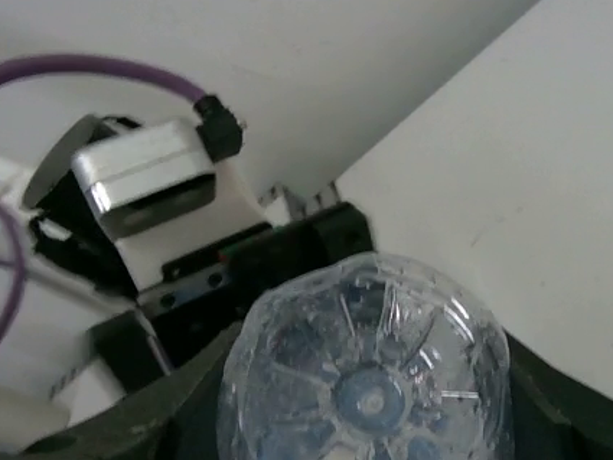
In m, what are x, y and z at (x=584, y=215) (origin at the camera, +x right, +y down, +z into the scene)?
(0.244, -0.013, 0.473)

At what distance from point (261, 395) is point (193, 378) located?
16 millimetres

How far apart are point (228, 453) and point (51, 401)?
1.063 metres

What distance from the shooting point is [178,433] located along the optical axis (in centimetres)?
8.6

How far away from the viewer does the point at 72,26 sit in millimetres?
750

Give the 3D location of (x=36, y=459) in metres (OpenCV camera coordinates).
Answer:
(-0.031, 0.027, 0.068)

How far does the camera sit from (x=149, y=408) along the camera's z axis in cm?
9.3

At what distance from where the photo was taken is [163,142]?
0.211 m

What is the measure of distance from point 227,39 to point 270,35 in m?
0.058

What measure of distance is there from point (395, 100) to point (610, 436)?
0.830 metres

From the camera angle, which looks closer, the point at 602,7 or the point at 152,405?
the point at 152,405

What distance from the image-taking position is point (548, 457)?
0.247 ft

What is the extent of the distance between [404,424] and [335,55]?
0.761 metres

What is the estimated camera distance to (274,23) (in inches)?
30.67

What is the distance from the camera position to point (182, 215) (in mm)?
245

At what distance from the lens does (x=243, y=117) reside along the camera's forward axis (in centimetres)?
85.0

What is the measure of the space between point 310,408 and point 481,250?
1.498 ft

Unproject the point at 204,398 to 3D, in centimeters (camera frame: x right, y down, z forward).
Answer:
(-1.8, 2.9, 10.0)

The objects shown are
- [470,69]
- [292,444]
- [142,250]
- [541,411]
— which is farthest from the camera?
[470,69]

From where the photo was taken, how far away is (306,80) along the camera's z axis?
0.829 m

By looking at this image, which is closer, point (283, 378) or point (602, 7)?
point (283, 378)

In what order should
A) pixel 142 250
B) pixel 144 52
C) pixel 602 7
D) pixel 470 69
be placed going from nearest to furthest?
pixel 142 250 → pixel 602 7 → pixel 470 69 → pixel 144 52

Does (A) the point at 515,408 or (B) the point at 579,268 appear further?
(B) the point at 579,268
